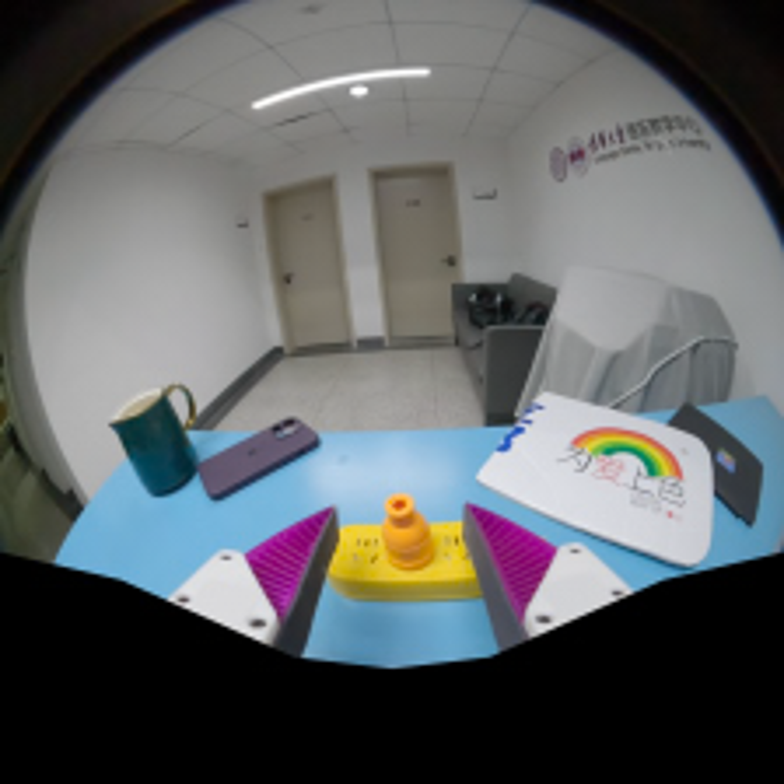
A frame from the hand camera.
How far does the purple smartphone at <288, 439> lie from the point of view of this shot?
Roughly 15.0 inches.
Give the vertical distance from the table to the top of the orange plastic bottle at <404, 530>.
Its top is 3.5 inches up.
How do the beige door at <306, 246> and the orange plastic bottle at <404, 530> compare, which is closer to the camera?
That's the orange plastic bottle.
